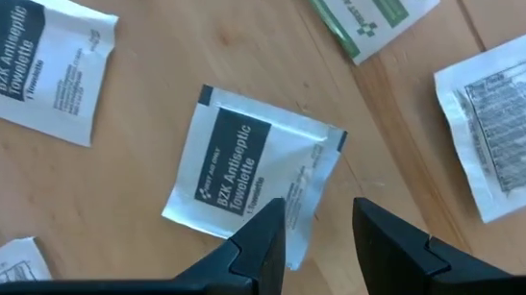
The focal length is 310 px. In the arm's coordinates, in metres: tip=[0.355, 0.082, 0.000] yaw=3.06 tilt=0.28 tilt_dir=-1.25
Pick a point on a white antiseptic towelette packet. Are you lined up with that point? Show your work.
White antiseptic towelette packet: pixel (521, 95)
Going straight down, the gripper lands at: (327, 208)
Offset right in the image ≈ 0.067 m
Offset up in the image ≈ 0.042 m
Image right, in the arm's axes = (cos(yaw), sin(yaw)) = (cos(3.06), sin(3.06)) = (-0.997, 0.082)
Image up, in the arm's axes = (-sin(yaw), cos(yaw)) = (-0.082, -0.997)
Move = offset right × image right + offset up × image up = 0.067 × (-0.997, 0.082) + 0.042 × (-0.082, -0.997) = (-0.070, -0.036) m
Goal = tip + move = (0.355, 0.082) + (-0.070, -0.036) = (0.285, 0.046) m
Distance to move = √((-0.070)² + (-0.036)²) = 0.079 m
Lined up (within 0.02 m)? 0.079 ≥ 0.02, so no
